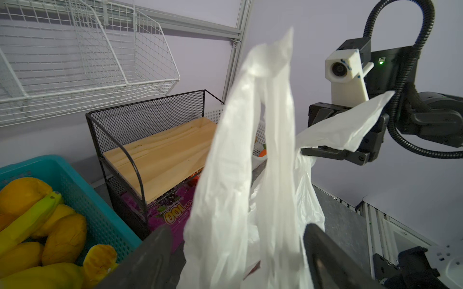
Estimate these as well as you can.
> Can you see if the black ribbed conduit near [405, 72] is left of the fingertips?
no
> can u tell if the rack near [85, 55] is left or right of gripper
left
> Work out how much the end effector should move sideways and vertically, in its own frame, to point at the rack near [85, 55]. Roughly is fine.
left by 30 centimetres and up by 9 centimetres
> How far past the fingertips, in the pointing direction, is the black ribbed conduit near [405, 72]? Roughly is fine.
approximately 17 centimetres
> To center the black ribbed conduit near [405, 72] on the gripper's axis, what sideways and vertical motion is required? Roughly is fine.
right by 23 centimetres and up by 7 centimetres
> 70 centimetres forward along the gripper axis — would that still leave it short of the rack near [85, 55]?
no
